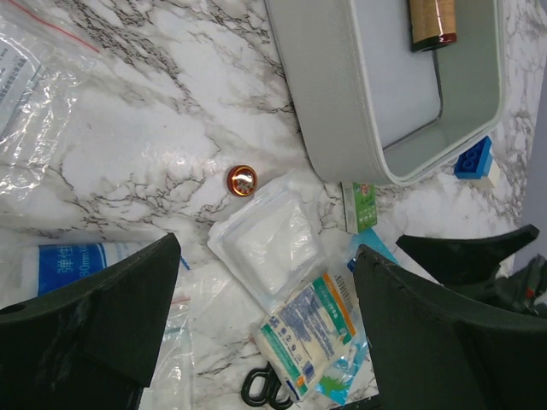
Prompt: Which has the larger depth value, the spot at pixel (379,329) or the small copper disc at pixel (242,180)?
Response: The small copper disc at pixel (242,180).

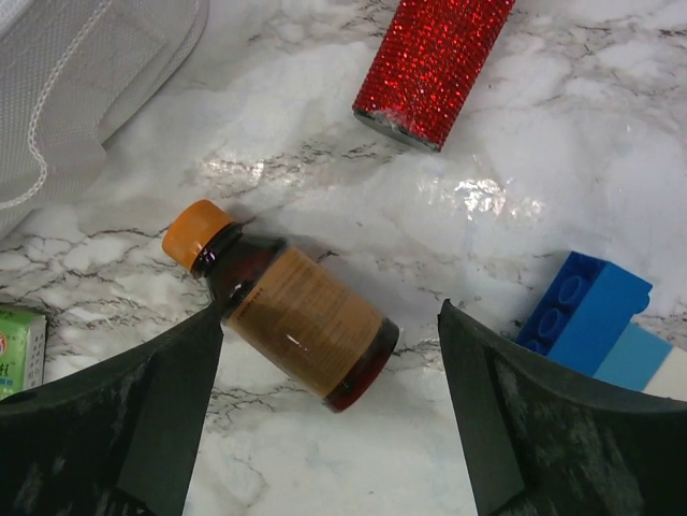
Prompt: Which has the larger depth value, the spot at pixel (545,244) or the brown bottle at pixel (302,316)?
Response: The spot at pixel (545,244).

